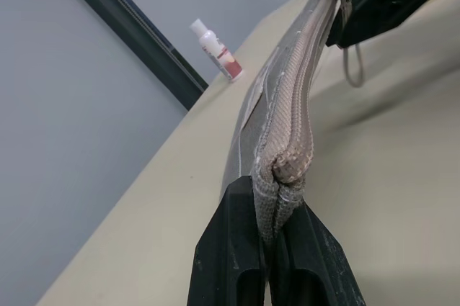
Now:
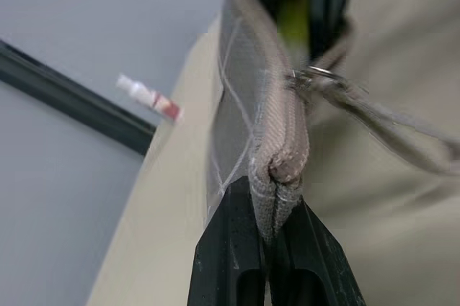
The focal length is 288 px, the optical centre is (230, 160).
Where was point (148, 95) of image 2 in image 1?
[216, 45]
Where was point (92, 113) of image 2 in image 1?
[153, 52]
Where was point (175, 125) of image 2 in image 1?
[231, 83]
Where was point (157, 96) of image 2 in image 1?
[224, 49]
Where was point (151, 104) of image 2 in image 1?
[216, 55]
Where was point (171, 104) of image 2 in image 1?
[235, 61]
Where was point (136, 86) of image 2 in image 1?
[208, 33]
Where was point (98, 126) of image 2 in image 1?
[154, 66]
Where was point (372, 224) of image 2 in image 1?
[440, 193]
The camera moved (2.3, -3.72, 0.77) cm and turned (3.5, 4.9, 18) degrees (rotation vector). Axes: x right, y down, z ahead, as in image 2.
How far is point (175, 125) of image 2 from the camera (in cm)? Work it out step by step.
Same point in image 1: (231, 83)
Lens distortion: small
Without the rotation = (231, 83) rotated by (-3.5, -4.9, -18) degrees = (186, 108)
Shift in y = 108 - 125 = -17 px
Pixels from centre = 108 - 160 = -52 px
Depth = (focal length * move down - pixels from centre * move ahead) / shift = (288 * (-3.72) - (-52) * 0.77) / (-17) = (-1071.36 - (-40.04)) / (-17) = -1031.32 / (-17) = 60.7 cm
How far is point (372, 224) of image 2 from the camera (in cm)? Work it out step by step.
Same point in image 1: (440, 193)
Lens distortion: small
Without the rotation = (440, 193) rotated by (-3.5, -4.9, -18) degrees = (408, 149)
Shift in y = 149 - 224 = -75 px
Pixels from centre = 149 - 160 = -11 px
Depth = (focal length * move down - pixels from centre * move ahead) / shift = (288 * (-3.72) - (-11) * 0.77) / (-75) = (-1071.36 - (-8.47)) / (-75) = -1062.89 / (-75) = 14.2 cm
